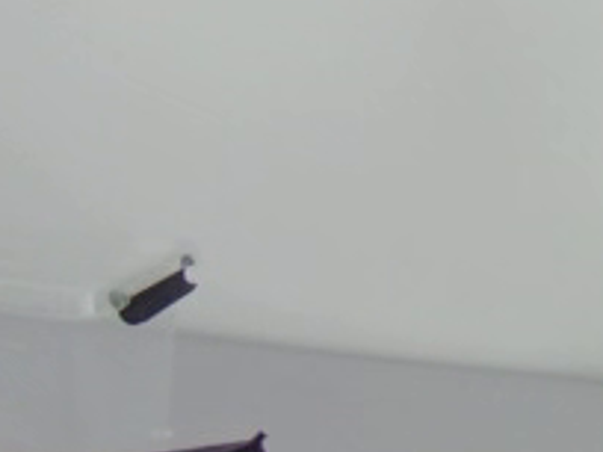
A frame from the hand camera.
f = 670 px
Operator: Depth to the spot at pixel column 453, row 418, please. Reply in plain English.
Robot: About 63 centimetres.
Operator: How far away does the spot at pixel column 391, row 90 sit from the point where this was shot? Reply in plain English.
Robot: About 76 centimetres from the camera.
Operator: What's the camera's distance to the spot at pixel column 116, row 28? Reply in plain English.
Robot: Roughly 83 centimetres.
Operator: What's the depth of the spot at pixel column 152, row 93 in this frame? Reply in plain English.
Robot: Depth: 83 centimetres.
